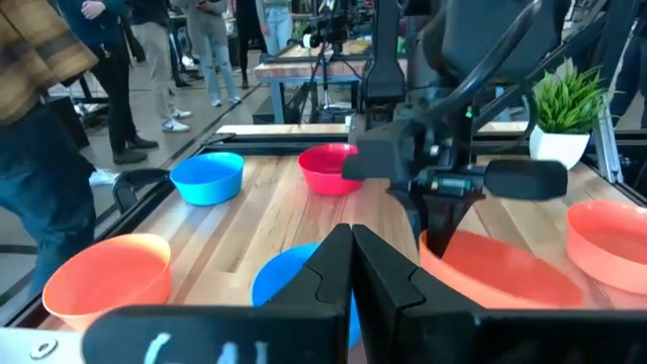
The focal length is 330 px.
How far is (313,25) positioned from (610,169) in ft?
4.49

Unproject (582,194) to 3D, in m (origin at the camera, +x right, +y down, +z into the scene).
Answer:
(0.392, 0.015, 0.494)

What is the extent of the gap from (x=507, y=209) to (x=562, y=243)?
8.4 cm

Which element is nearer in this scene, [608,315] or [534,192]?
[608,315]

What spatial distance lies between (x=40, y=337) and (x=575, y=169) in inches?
27.87

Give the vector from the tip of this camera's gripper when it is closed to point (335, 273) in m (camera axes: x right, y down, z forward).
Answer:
(-0.008, 0.000, -0.040)

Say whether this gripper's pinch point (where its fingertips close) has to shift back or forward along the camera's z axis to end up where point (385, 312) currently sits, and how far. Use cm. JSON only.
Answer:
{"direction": "back", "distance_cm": 4.1}

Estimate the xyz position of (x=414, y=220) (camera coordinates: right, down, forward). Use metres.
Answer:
(0.082, 0.034, 0.303)

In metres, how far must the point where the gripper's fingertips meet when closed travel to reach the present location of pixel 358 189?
0.44

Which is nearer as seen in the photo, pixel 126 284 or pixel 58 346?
pixel 58 346

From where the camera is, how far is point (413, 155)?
241 mm

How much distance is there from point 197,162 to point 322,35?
4.073ft

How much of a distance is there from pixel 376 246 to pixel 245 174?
559 mm

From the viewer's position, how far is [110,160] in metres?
2.82

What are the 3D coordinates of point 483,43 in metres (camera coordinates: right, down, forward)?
(0.095, -0.085, 0.196)

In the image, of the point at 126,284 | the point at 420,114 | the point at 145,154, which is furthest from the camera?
the point at 145,154

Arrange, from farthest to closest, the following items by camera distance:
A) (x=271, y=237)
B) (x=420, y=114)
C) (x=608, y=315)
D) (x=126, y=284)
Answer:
(x=271, y=237)
(x=126, y=284)
(x=420, y=114)
(x=608, y=315)

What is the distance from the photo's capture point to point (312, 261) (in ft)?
0.25

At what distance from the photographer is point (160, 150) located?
290.8cm

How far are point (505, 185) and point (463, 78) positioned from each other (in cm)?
7.8

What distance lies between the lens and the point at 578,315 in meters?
0.04

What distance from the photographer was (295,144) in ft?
2.29

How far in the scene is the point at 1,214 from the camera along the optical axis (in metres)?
2.10

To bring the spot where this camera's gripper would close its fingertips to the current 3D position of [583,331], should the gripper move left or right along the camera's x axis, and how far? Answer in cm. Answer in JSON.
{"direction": "right", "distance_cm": 1.8}

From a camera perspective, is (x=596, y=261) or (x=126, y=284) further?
(x=126, y=284)

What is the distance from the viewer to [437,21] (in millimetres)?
211

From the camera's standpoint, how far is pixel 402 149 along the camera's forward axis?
234 mm
